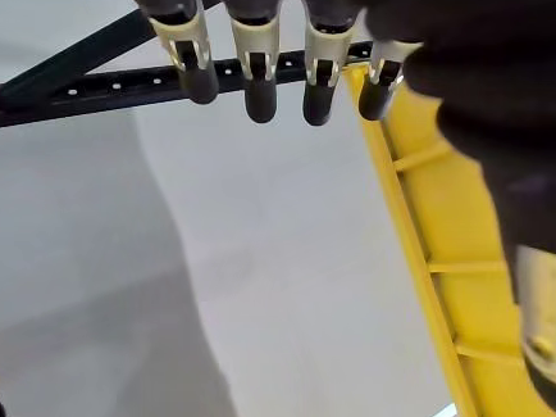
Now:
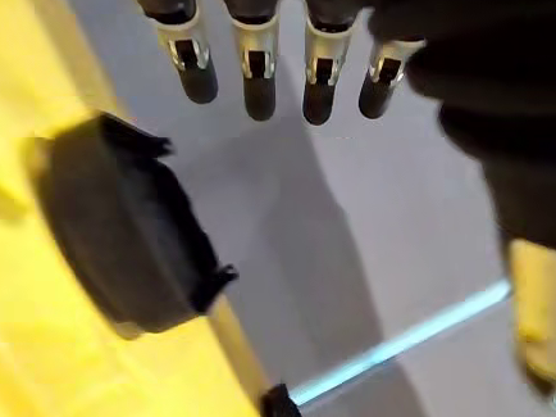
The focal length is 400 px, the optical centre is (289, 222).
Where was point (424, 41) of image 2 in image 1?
on the gripper
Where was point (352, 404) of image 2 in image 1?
out of view
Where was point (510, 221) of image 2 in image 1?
on the gripper
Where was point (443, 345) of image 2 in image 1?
out of view
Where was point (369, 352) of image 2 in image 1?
out of view
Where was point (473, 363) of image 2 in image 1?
out of view
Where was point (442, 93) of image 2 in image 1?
on the gripper
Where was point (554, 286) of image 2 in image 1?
on the gripper
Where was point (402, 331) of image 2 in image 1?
out of view
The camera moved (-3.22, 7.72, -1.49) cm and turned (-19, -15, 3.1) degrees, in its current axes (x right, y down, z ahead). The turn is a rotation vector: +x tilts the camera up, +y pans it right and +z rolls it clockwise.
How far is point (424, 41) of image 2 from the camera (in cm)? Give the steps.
In image 1: it moves with the camera, so can't triangulate
Depth: about 6.3 cm
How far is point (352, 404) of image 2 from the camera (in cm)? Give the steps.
In image 1: out of view, so can't triangulate
Depth: about 94.7 cm
